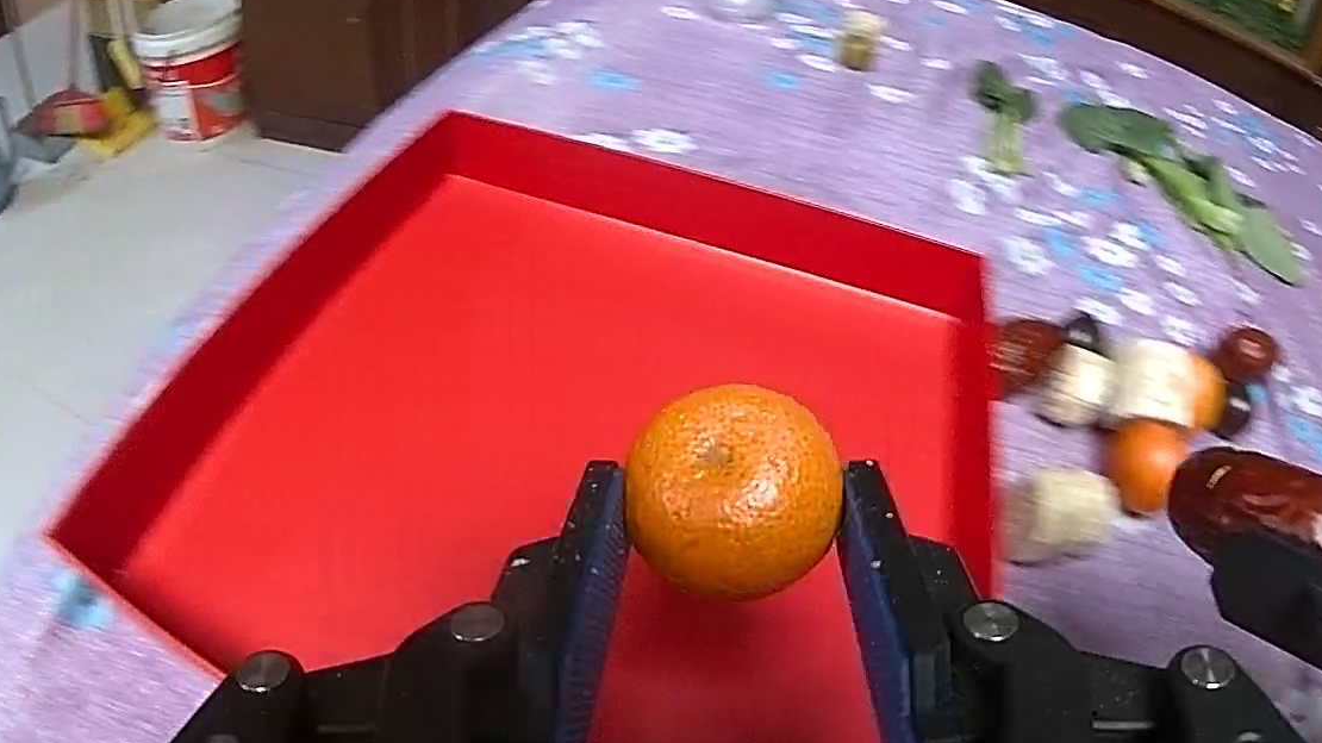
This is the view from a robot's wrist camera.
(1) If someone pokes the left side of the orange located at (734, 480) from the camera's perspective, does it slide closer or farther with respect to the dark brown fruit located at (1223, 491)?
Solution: closer
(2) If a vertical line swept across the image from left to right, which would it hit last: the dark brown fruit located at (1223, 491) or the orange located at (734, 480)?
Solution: the dark brown fruit
